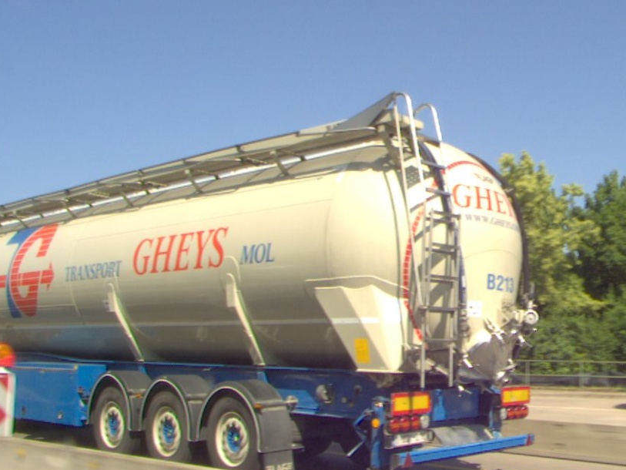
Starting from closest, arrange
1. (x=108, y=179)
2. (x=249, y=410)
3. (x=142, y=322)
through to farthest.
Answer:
(x=249, y=410)
(x=142, y=322)
(x=108, y=179)

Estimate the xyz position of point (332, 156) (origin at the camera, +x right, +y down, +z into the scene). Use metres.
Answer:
(0.23, -0.81, 8.49)

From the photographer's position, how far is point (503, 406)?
25.1 ft

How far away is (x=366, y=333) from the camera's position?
759 centimetres

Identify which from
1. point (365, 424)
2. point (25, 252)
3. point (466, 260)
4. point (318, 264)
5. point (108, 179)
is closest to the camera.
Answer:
point (466, 260)

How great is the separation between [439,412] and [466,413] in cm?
50

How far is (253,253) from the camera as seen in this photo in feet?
28.1

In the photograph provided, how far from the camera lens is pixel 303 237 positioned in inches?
313

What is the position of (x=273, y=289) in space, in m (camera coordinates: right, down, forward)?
(-0.41, 0.56, 8.31)

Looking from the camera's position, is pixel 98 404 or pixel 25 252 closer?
pixel 98 404

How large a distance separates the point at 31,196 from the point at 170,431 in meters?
5.08

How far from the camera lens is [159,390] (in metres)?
10.1

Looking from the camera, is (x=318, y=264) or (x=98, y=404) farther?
(x=98, y=404)

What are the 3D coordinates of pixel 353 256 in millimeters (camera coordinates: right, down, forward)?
(392, 199, 7407)

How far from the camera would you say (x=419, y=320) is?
22.7 ft

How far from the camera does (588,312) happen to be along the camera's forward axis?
2852cm

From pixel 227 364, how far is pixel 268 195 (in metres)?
2.14

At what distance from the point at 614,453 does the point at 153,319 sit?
634cm

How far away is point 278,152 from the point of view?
8.76 m

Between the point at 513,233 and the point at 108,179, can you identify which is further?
the point at 108,179

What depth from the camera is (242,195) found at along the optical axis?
9.10 metres

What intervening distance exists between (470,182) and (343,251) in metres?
1.41

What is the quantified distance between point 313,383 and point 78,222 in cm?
515
